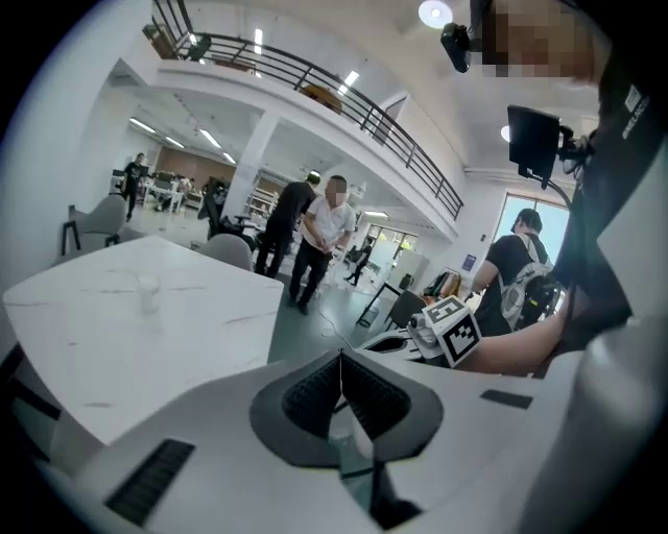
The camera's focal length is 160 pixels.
Input: By what amount is the spot at pixel (364, 297) deeper than the spot at pixel (246, 360), in metres? Leave out the unit.
Output: 2.96
Input: which is deeper the spot at pixel (372, 154) or the spot at pixel (464, 345)
Output: spot at pixel (372, 154)
Input: quick check: the spot at pixel (437, 347) or the spot at pixel (431, 258) closer to cam?
Output: spot at pixel (437, 347)
Input: distance from camera to the spot at pixel (341, 153), in metres? Leave out the unit.
Output: 2.22
Input: Based on this photo, what's the distance between the spot at pixel (364, 297) and the spot at pixel (464, 345), in metres? Leave out the unit.
Output: 3.13
